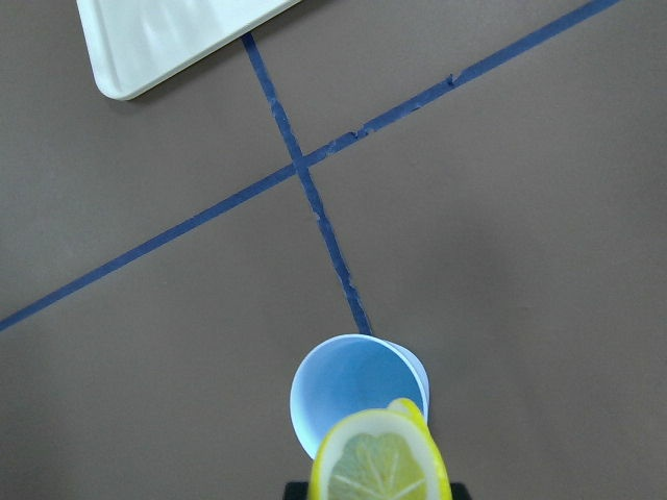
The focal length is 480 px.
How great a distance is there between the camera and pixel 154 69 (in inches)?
17.26

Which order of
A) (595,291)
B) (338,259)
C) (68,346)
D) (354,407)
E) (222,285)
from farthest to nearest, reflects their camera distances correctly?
(68,346) > (222,285) > (338,259) > (354,407) > (595,291)

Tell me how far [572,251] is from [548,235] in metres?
0.018

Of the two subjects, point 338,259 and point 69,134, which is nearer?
point 338,259

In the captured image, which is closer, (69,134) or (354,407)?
(354,407)

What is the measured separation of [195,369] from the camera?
390 millimetres

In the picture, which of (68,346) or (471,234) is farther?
(68,346)

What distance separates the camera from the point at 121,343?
417 mm

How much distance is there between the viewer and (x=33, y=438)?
0.435 metres

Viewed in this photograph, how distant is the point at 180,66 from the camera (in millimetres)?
422

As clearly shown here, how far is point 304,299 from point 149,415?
16.7cm

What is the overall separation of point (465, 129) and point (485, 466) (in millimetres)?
228

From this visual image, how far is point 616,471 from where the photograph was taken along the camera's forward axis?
0.949 ft

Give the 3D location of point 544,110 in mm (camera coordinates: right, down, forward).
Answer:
(142, -93, 327)

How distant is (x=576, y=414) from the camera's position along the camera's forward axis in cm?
30.0

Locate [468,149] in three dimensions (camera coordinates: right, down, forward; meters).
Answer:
(0.094, -0.070, 0.341)

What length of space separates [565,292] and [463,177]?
10.2cm

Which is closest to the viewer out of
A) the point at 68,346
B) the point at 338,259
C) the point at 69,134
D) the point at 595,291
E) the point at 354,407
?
the point at 595,291

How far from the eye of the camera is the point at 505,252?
325 millimetres

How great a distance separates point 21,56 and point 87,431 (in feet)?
1.274

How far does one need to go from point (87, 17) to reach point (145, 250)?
24.5 cm

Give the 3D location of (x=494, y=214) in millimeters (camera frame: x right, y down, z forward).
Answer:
(109, -24, 330)

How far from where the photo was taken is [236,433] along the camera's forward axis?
37.2 centimetres
